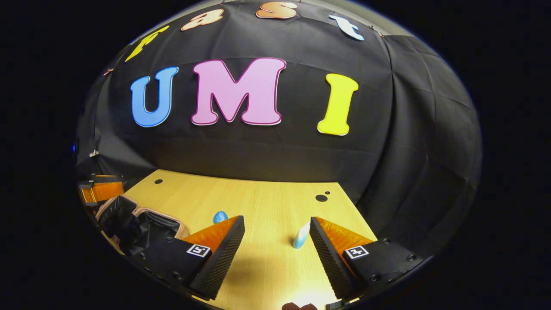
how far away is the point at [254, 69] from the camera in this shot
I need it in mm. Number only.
412
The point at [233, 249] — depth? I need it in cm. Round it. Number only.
10
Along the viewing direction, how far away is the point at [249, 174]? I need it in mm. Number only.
637
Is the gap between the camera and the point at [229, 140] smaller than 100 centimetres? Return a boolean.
True
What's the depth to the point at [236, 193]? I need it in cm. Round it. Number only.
56
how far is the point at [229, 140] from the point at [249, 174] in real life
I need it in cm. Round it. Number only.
20
